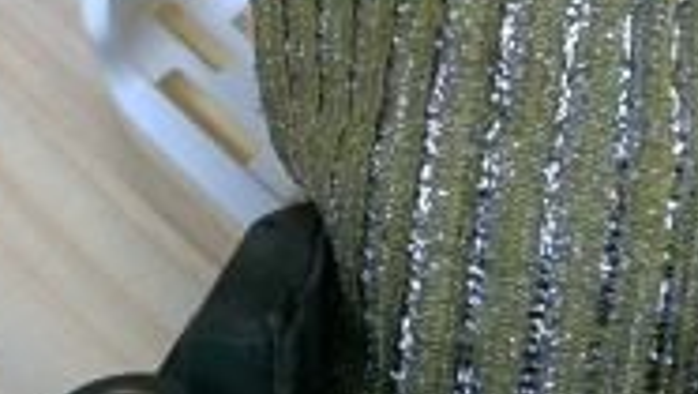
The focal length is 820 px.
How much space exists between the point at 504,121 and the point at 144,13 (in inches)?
3.48

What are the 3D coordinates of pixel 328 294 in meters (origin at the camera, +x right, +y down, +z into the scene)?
(-0.002, 0.010, 0.088)

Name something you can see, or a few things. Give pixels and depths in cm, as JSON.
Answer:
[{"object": "scouring sponge", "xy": [546, 140], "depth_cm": 7.3}]

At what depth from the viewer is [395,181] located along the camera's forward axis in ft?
0.261

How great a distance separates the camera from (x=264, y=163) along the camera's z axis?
0.465 feet

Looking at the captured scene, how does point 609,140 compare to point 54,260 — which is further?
point 54,260

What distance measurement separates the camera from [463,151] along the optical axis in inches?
3.00

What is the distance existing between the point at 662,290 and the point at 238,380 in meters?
0.040

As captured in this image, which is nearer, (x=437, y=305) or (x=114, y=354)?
(x=437, y=305)

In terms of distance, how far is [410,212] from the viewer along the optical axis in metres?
0.079

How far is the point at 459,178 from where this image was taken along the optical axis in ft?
0.252

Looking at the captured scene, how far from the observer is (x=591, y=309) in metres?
0.075

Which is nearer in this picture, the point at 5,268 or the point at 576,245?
the point at 576,245

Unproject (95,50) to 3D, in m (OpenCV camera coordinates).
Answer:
(-0.040, -0.023, 0.136)

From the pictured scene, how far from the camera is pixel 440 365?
0.079 meters

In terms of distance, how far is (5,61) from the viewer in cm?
16.0

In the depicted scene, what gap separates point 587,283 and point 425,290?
0.051 feet
